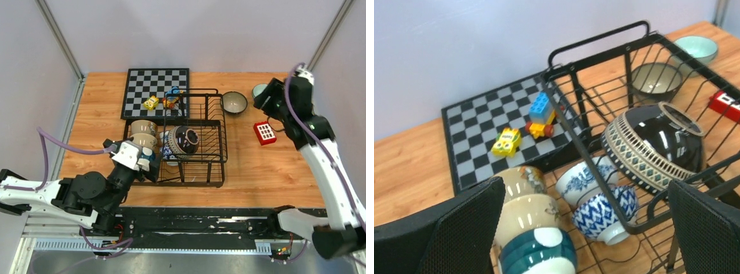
Seen from the wrist camera, the teal bowl seen at x=538, y=268 is offset from the fingertips by 6.2 cm left.
Seen from the wrist camera, the big dark bowl seen at x=655, y=142 is offset from the fingertips by 6.0 cm right.
The camera sees the big dark bowl seen at x=655, y=142 at a depth of 24.0 cm.
